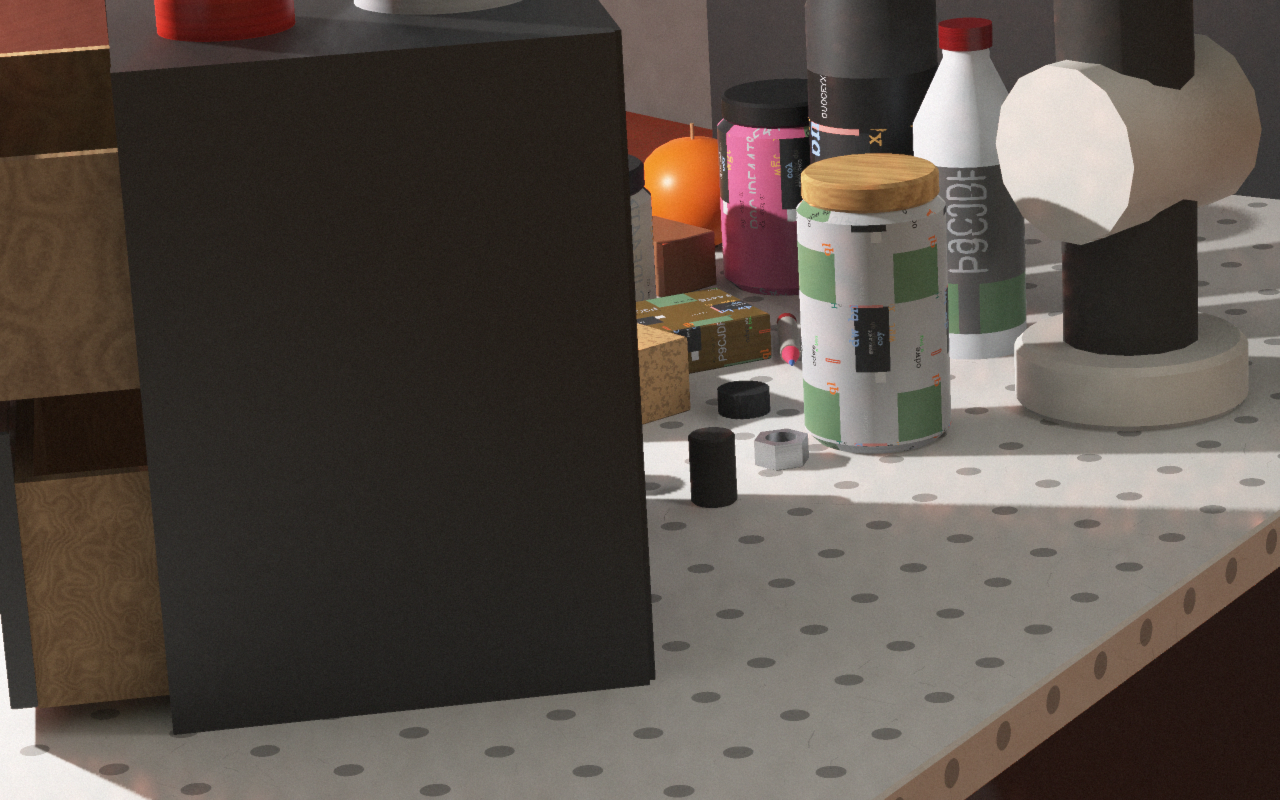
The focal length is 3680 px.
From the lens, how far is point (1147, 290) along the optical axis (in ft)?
6.379

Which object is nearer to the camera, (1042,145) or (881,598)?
(881,598)

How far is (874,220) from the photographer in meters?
1.888

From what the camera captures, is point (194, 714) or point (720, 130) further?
point (720, 130)

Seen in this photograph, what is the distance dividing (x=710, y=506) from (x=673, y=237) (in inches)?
16.08

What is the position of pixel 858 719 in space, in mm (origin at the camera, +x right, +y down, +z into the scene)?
(94, 138, 1585)

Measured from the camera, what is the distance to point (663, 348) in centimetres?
199.5

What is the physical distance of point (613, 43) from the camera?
60.96 inches

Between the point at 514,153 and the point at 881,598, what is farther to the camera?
the point at 881,598

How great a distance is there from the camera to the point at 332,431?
5.179 ft

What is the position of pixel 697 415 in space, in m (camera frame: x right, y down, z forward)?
(0.031, 0.008, 2.009)

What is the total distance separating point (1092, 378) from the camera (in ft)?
6.356

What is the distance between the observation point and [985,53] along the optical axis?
205.3 cm

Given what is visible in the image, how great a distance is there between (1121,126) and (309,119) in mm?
522

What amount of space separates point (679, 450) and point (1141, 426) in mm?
244

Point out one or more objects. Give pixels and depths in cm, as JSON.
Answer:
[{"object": "jar", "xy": [874, 303], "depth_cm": 189.9}, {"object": "cap", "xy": [743, 399], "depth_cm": 199.5}]

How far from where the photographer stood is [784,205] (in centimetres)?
220.5

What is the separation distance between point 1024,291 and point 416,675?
600 mm
